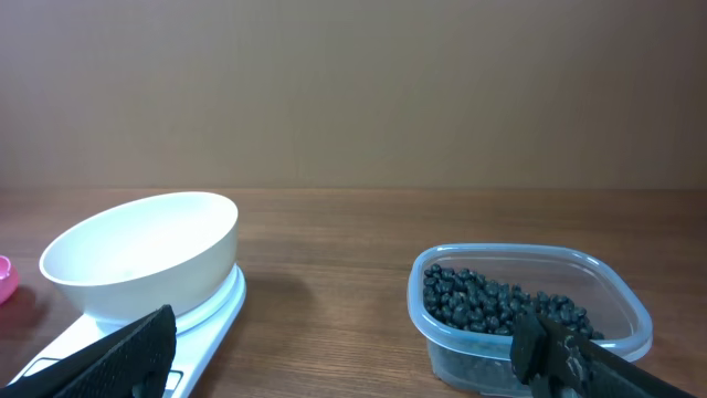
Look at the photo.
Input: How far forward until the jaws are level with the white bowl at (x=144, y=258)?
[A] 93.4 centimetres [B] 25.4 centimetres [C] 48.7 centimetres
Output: B
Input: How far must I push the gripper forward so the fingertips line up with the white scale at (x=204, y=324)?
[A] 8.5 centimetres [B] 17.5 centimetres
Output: B
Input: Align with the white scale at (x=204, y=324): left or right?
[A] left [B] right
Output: A
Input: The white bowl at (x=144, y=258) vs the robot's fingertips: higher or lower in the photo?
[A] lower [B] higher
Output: B
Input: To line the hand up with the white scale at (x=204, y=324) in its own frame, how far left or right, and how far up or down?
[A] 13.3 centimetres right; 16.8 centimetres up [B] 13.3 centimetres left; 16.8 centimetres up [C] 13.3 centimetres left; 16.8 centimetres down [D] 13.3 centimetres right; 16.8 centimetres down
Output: C
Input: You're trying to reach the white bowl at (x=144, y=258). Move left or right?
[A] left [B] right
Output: A
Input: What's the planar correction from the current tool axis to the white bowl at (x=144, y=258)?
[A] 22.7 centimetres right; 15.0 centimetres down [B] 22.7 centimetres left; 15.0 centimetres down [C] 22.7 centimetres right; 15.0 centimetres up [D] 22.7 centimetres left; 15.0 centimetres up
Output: B
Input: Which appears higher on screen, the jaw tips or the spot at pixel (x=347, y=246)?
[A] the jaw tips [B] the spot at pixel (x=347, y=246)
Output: B
